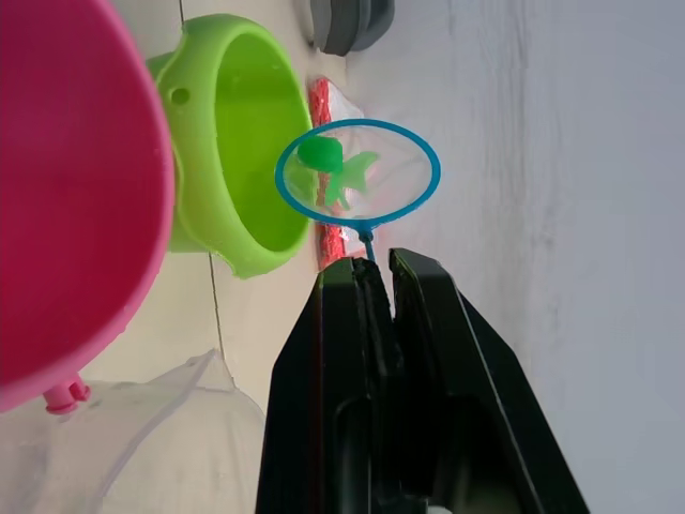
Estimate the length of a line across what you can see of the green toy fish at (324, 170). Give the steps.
True size ≈ 3.0 cm
Opposite edges: (301, 162), (365, 184)
Apparent size = √((365 - 301)² + (184 - 162)²) = 68 px
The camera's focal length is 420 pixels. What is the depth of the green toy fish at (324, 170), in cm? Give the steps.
Distance = focal length · true size / apparent size = 420 · 3.0 / 68 = 18.5 cm
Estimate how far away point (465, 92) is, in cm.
62.1
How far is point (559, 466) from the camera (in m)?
0.054
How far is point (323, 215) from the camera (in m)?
0.177
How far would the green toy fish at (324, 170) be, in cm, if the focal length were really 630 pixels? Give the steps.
Distance = focal length · true size / apparent size = 630 · 3.0 / 68 = 27.8 cm
